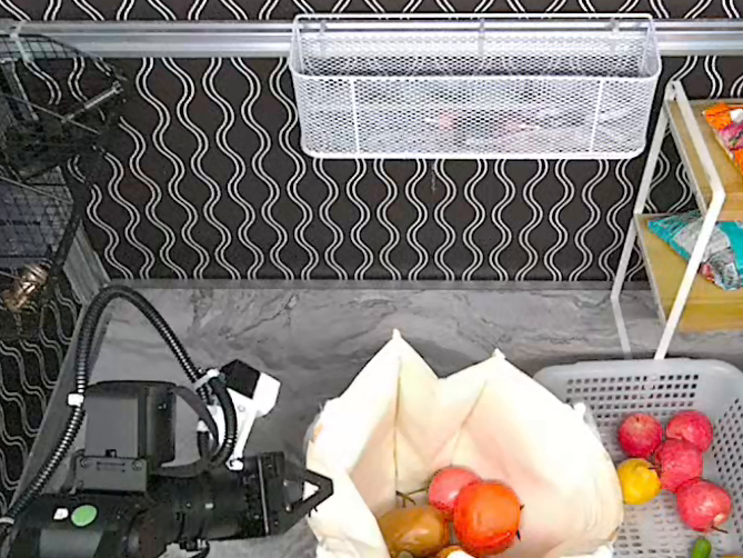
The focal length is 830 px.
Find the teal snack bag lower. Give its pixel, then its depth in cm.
(728, 255), 100.7 cm
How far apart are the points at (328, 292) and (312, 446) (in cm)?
50.9
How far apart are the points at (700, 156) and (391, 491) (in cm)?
50.7
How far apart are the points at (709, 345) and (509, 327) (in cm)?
28.2
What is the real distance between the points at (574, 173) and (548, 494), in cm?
49.9
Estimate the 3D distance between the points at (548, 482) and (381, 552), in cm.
19.5
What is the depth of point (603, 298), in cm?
122.0
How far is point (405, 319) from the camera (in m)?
1.199
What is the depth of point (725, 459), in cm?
99.9
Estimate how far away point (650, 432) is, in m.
1.010
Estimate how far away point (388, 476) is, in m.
0.990
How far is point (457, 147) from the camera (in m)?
0.930
